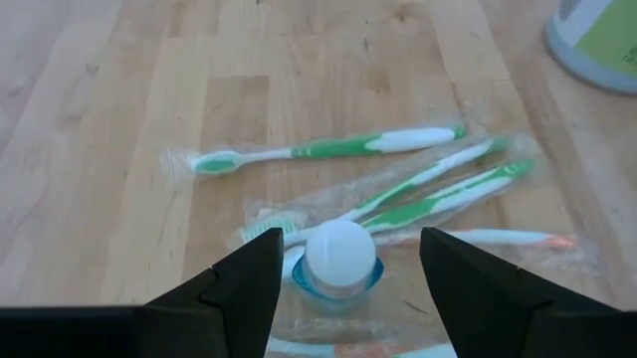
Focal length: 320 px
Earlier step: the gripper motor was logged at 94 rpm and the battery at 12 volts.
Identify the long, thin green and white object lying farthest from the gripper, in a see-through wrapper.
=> It is a toothbrush.
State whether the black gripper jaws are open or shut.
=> open
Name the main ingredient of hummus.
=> chickpeas
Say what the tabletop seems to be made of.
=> The tabletop seems to be made of wood.
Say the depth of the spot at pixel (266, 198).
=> 20.5 cm
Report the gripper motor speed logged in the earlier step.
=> The gripper motor was logged at 94 rpm.
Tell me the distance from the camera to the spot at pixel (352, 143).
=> 21.7 cm
